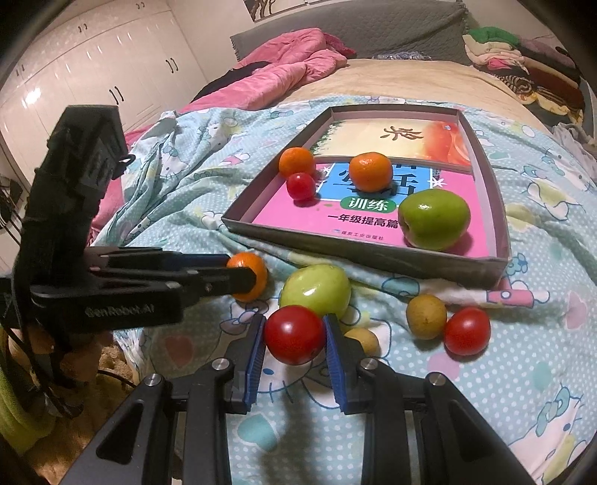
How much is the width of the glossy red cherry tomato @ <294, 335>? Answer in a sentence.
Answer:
The glossy red cherry tomato @ <294, 335> is approximately 1.2 inches in width.
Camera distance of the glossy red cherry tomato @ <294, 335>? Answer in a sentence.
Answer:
The glossy red cherry tomato @ <294, 335> appears at a camera distance of 3.9 inches.
